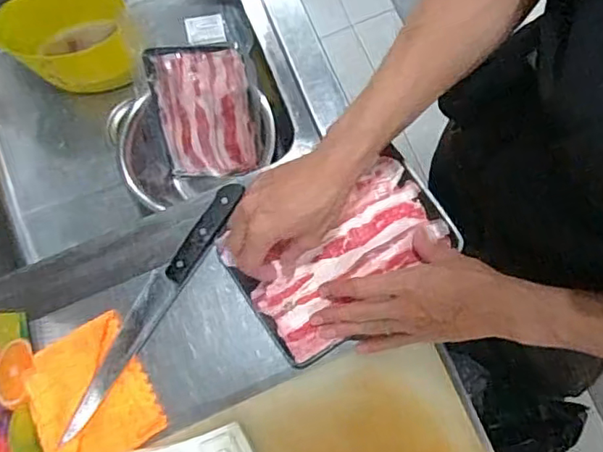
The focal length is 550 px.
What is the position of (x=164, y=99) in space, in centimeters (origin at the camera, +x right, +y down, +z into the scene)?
(-21.6, -20.5, 89.1)

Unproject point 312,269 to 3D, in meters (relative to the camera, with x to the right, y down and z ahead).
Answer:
(0.014, 0.044, 0.583)

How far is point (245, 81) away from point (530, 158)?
20.62 inches

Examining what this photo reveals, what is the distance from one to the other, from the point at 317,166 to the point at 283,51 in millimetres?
305

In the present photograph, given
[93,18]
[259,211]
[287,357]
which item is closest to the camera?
[259,211]

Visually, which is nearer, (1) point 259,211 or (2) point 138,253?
(1) point 259,211

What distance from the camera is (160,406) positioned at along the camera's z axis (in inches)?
23.10

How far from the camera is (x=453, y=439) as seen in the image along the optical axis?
0.55 m

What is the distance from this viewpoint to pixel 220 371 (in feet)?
1.95

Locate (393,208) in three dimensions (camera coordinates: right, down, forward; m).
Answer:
(0.102, -0.021, 0.591)

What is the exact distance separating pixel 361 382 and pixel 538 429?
0.36 m

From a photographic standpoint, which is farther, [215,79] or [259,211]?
[215,79]

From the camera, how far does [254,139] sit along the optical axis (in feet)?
2.98

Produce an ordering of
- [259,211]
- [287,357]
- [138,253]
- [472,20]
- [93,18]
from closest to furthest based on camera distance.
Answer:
[472,20] < [259,211] < [287,357] < [138,253] < [93,18]

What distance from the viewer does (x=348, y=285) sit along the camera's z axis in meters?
0.54

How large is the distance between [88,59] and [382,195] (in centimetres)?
58.5

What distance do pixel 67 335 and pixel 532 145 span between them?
20.03 inches

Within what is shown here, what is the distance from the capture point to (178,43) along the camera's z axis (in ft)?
2.81

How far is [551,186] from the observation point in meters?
0.44

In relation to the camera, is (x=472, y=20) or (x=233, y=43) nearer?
(x=472, y=20)

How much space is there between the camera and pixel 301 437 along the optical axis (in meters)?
0.56

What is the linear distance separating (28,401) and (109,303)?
11.6 centimetres

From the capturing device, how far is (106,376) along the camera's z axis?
0.59 m
